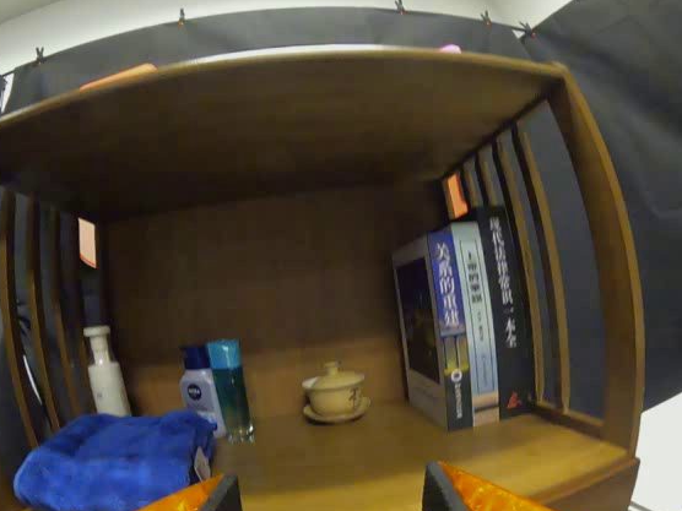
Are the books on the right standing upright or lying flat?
standing upright
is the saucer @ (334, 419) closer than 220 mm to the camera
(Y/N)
N
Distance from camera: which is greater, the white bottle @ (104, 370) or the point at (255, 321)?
point at (255, 321)
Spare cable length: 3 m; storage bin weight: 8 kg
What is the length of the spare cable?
3 m
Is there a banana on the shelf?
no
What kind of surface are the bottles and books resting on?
They are resting on a wooden shelf.
